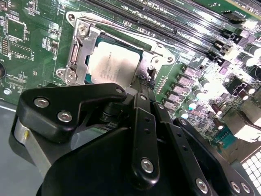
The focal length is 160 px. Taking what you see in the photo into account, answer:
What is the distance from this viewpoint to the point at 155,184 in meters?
0.065

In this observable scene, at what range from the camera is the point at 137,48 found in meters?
0.141

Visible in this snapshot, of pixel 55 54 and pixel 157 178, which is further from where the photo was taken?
pixel 55 54

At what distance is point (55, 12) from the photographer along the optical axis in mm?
134

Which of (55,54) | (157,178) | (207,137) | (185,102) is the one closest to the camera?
(157,178)

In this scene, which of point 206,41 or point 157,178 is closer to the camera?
point 157,178

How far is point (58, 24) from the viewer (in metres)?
0.139

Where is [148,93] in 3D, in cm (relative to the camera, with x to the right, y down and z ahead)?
(1.5, -0.3, 13.6)

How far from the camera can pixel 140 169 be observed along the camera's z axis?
0.198 feet

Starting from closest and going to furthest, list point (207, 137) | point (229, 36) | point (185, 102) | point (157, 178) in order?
point (157, 178) < point (229, 36) < point (185, 102) < point (207, 137)

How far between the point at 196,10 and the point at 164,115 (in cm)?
8.7

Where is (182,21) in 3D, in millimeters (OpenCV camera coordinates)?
(44, -62, 133)

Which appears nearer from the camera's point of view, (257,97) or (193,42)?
(193,42)

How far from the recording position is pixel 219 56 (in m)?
0.137

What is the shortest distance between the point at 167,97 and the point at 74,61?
0.098 m

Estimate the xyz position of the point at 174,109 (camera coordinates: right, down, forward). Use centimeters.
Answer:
(4.9, 1.3, 18.1)

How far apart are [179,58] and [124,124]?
8.9 cm

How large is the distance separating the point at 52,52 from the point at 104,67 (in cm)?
5.3

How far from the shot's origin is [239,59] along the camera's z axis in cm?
14.9

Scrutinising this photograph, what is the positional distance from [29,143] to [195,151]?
9.2cm

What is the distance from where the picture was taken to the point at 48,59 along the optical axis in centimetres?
15.7

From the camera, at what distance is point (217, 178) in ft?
0.273

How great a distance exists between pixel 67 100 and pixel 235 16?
0.125m
